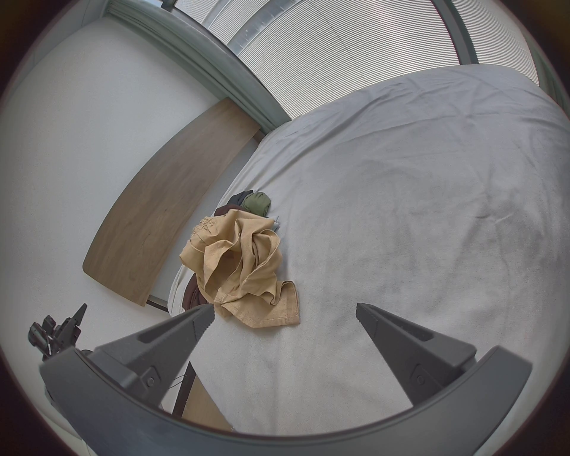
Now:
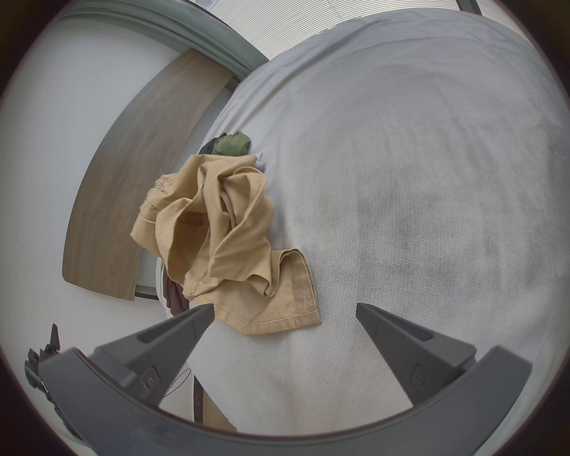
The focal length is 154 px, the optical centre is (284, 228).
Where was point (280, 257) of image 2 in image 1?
[281, 284]
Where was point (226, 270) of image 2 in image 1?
[250, 287]
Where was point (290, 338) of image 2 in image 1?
[281, 331]
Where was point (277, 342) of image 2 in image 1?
[273, 335]
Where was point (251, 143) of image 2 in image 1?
[271, 203]
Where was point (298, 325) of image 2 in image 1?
[287, 323]
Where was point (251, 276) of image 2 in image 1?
[264, 293]
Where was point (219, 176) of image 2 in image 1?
[253, 233]
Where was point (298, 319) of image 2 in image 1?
[287, 319]
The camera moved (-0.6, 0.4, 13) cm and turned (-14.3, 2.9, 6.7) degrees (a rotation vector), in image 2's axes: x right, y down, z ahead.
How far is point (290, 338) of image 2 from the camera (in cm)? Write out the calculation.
Match in image 1: (281, 331)
Lens distortion: too large to triangulate
Estimated depth: about 13.1 cm
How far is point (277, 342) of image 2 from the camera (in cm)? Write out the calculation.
Match in image 1: (273, 335)
Lens distortion: too large to triangulate
Estimated depth: about 13.9 cm
